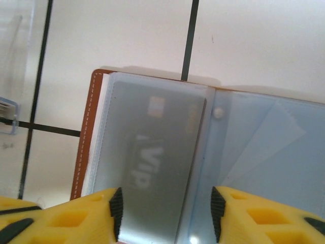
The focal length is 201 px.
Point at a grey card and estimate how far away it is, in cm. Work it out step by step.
Location: (153, 147)
Opposite edges: (96, 149), (190, 169)
Apparent size = √((190 − 96)² + (169 − 149)²) = 96 px
Physical size ≈ 5.6 cm
Distance from the camera = focal length × physical size / apparent size = 201 × 5.6 / 96 = 11.7 cm
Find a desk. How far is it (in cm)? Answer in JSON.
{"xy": [254, 41], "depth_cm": 11.6}
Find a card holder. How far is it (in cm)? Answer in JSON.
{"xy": [84, 147], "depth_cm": 12.8}
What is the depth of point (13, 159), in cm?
13.8
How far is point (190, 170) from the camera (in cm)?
10.9
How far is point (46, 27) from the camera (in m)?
0.137
